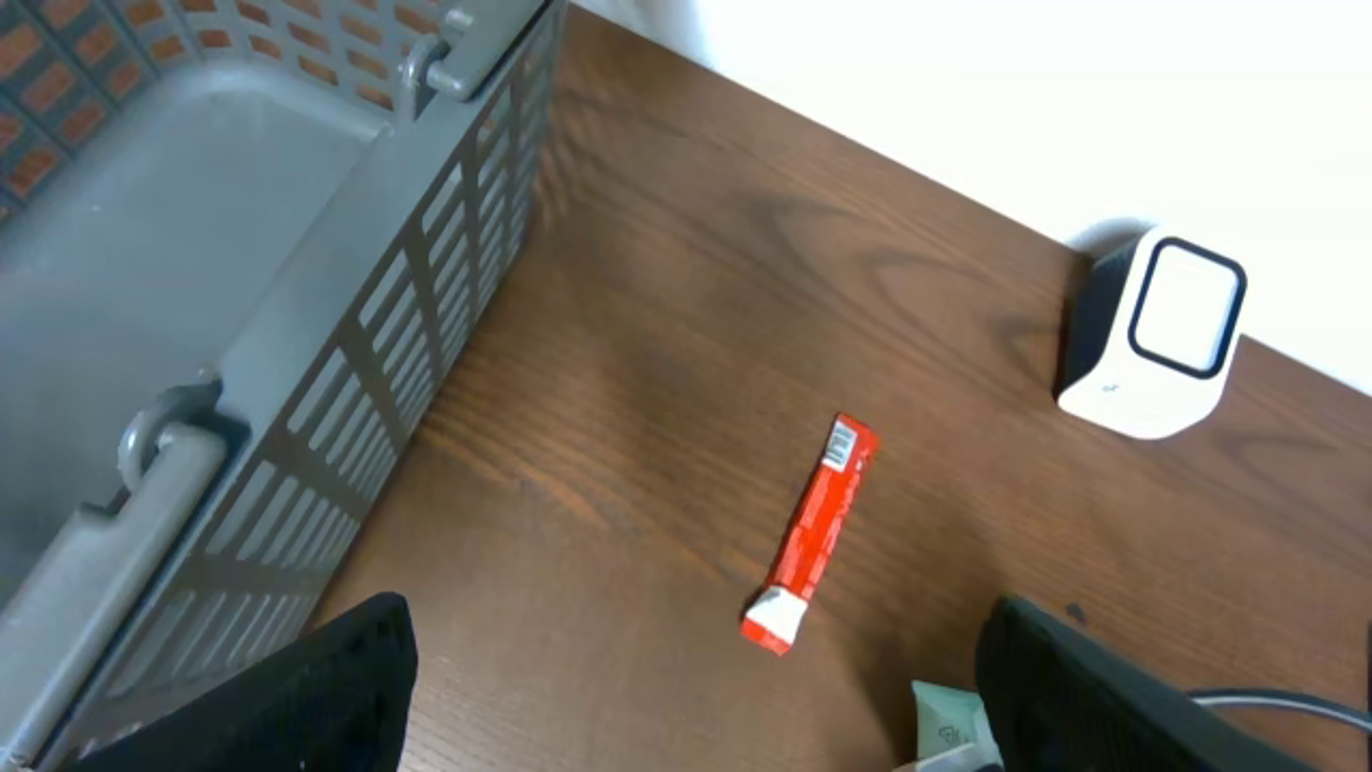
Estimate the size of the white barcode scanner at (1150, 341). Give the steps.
True size ≈ 13.8 cm
Opposite edges: (1120, 433), (1185, 239)
Size in pixels = √((1185 - 1120)² + (433 - 239)²) = 205 px
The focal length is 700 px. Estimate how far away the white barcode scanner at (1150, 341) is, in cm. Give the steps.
Distance = focal length × true size / size in pixels = 700 × 13.8 / 205 = 47.1 cm
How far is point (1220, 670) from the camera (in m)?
0.460
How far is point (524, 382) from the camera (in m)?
0.430
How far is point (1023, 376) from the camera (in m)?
0.506
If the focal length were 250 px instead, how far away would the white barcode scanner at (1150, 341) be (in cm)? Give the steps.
Distance = focal length × true size / size in pixels = 250 × 13.8 / 205 = 16.8 cm
